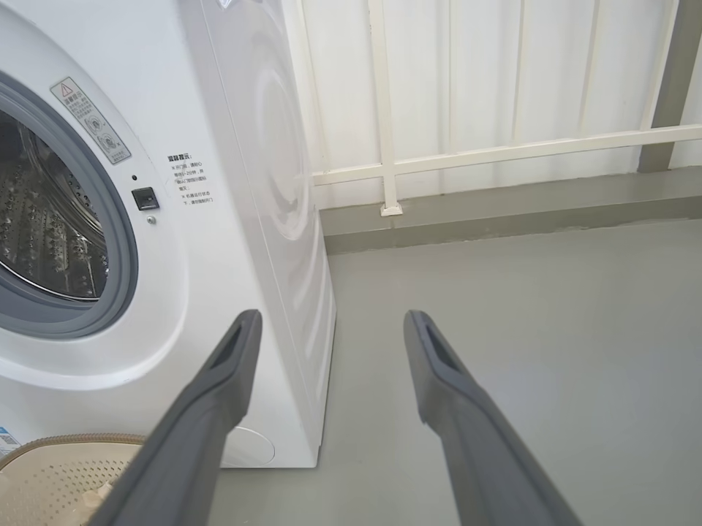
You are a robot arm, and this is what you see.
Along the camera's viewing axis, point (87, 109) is 29 centimetres out.
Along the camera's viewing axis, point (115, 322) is 42 centimetres out.
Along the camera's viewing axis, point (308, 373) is 53 centimetres out.
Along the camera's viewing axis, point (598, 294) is 79 centimetres out.
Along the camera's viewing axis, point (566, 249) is 96 centimetres out.
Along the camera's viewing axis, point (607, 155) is 116 centimetres out.
